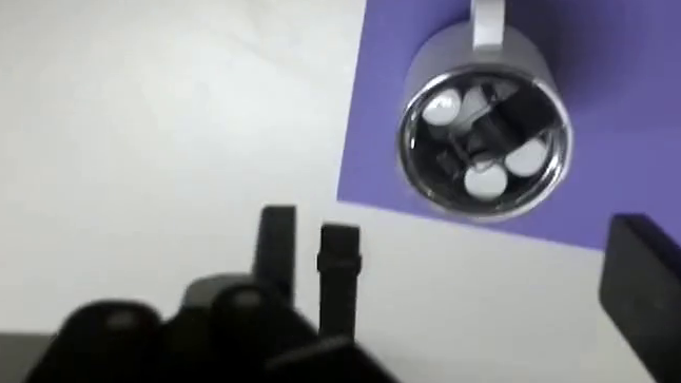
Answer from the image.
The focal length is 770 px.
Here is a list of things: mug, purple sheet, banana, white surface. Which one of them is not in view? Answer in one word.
Banana
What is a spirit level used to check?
Whether a surface is level
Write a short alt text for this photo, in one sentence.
A light-coloured mug with small white and black items inside sits on a purple sheet, with dark gripper parts at the edge of the view.
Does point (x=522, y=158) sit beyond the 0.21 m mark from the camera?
Yes
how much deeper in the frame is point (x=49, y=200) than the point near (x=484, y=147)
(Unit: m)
Roughly 0.159 m
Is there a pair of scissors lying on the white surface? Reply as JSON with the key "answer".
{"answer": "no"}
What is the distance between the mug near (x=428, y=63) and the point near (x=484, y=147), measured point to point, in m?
Roughly 0.053 m
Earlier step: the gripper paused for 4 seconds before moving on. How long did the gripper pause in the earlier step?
The gripper paused for 4 seconds.
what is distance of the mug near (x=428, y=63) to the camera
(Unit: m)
Roughly 0.405 m
